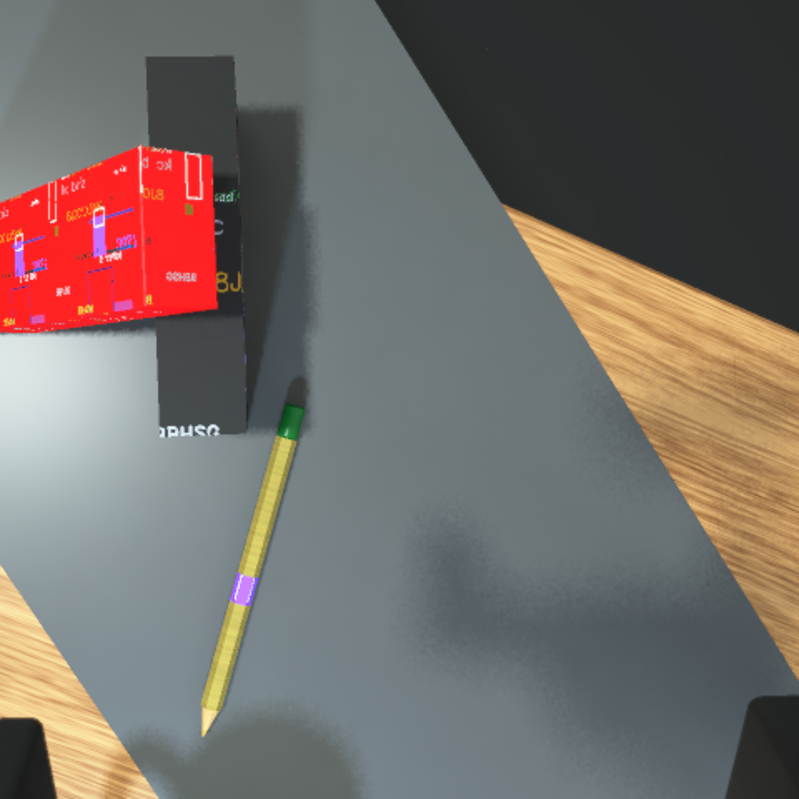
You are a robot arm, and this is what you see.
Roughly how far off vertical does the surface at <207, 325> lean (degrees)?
90

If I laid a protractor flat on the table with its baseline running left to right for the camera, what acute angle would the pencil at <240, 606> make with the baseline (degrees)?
74

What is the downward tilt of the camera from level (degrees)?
81

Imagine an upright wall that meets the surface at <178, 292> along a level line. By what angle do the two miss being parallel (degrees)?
54

